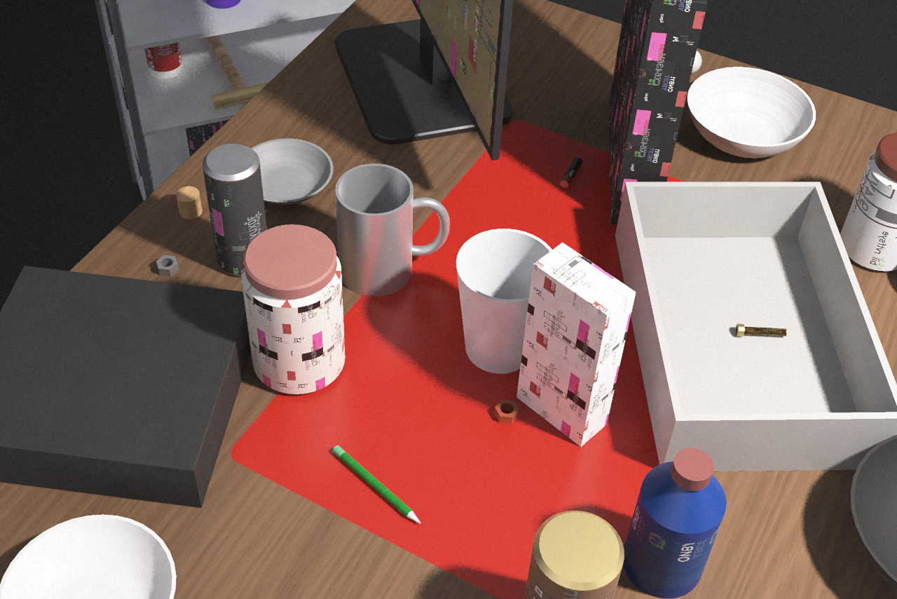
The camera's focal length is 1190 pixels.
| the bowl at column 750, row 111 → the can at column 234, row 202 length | 0.635 m |
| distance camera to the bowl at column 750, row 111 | 1.398 m |
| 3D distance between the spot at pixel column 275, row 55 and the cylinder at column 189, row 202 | 1.070 m |
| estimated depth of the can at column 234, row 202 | 1.118 m |
